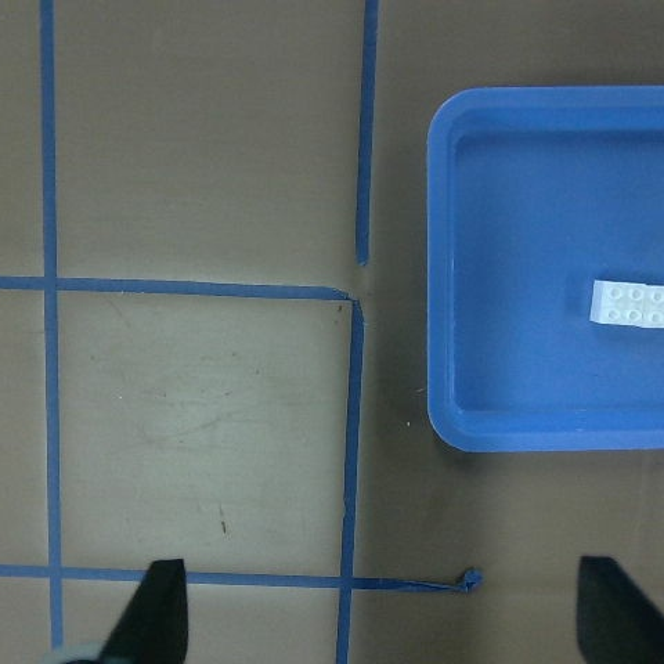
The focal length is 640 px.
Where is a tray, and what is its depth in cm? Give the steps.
Position in the image: (563, 187)
Edge pixels: (601, 87), (601, 448)
Apparent span = 448 - 87 = 361 px
Actual span ~ 26.5 cm
Depth = focal length * actual span / apparent span = 640 * 26.5 / 361 = 47.0 cm
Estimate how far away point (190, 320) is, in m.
0.505
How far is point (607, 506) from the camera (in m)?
0.526
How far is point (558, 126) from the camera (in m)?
0.483
